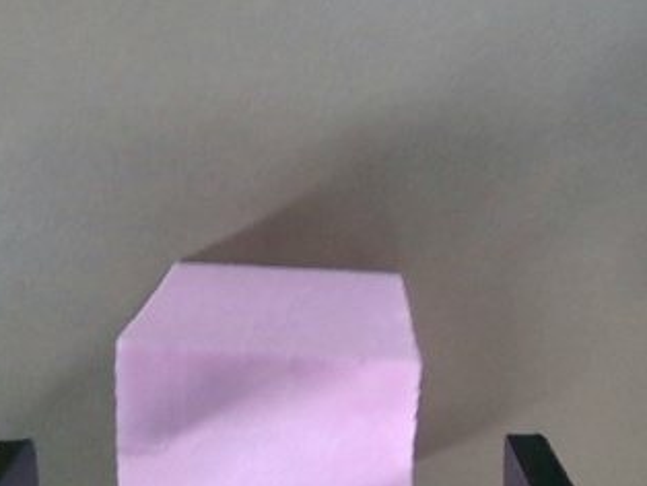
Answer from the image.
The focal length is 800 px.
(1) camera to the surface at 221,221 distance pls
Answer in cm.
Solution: 21.8cm or so.
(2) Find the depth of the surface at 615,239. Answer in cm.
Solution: It's roughly 21.8cm from the lens.
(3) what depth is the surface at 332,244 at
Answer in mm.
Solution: Roughly 219mm from the viewpoint.
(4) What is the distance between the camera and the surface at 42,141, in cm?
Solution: About 21.2cm from the camera.
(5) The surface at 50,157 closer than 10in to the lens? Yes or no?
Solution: Yes.
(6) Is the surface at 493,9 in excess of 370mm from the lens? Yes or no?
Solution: No.
